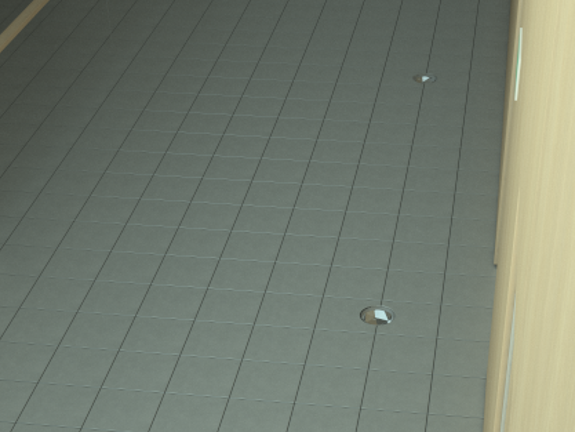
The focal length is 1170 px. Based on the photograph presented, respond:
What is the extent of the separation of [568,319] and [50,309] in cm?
554

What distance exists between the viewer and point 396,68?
30.3ft

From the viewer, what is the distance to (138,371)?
19.3 ft

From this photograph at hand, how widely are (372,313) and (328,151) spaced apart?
198cm

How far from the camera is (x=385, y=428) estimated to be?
5.42 metres

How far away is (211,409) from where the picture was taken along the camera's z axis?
5596 mm

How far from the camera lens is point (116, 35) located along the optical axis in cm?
997

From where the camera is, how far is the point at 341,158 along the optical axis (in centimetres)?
794

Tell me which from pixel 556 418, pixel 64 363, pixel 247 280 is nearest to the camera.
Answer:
pixel 556 418

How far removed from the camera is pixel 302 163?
25.9 ft

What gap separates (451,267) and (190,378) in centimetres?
174

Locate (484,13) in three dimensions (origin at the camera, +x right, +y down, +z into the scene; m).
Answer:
(1.65, -1.64, 10.24)

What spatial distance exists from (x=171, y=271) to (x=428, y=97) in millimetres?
2870

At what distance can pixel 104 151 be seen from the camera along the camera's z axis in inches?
319

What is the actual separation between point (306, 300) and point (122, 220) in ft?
4.75

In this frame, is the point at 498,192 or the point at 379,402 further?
the point at 498,192

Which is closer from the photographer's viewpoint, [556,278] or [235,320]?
[556,278]

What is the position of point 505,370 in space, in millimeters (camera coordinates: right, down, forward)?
(635, 446, 3377)

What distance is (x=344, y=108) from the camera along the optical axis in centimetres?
862

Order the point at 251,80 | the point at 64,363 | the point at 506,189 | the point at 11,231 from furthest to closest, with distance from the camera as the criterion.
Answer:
the point at 251,80, the point at 11,231, the point at 64,363, the point at 506,189

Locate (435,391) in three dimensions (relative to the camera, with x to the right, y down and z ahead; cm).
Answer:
(72, 85, 567)

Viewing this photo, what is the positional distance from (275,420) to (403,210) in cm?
218

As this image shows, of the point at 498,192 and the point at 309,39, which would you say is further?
the point at 309,39
